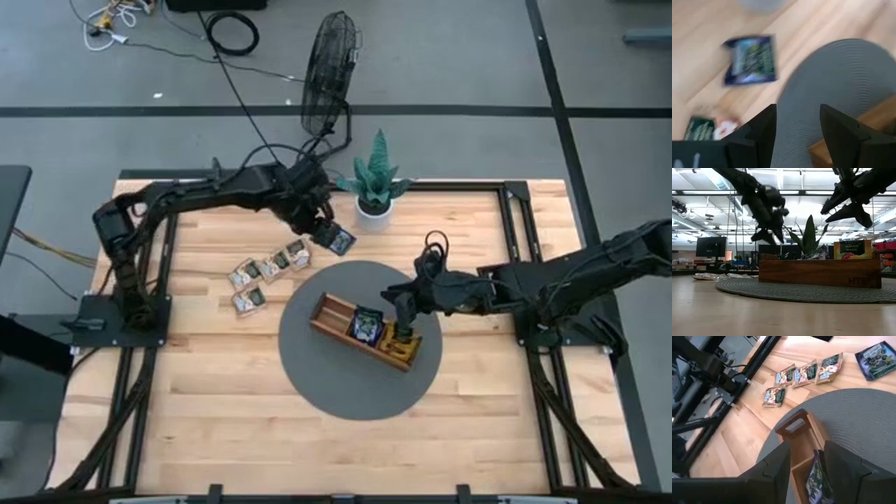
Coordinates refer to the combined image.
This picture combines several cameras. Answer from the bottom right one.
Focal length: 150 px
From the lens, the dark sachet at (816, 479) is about 0.205 meters away.
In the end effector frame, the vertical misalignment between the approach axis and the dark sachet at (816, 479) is 0.090 meters down.
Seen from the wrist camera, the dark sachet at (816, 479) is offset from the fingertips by 0.019 meters right.
